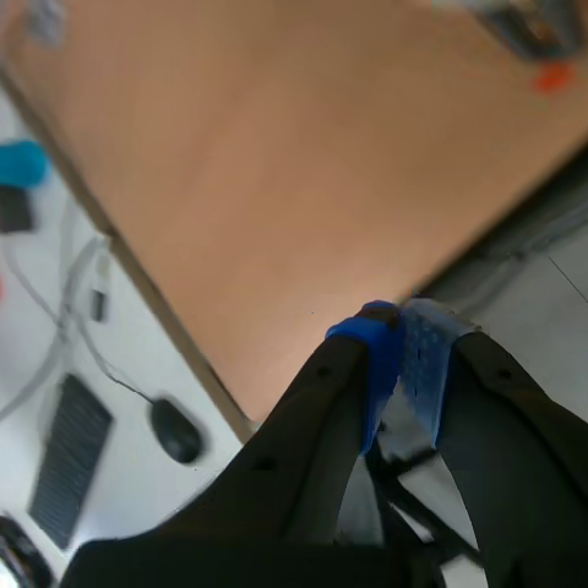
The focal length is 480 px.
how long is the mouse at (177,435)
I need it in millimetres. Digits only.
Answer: 89
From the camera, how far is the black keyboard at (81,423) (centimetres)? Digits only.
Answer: 76.1
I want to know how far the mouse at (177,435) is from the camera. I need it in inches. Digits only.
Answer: 24.5
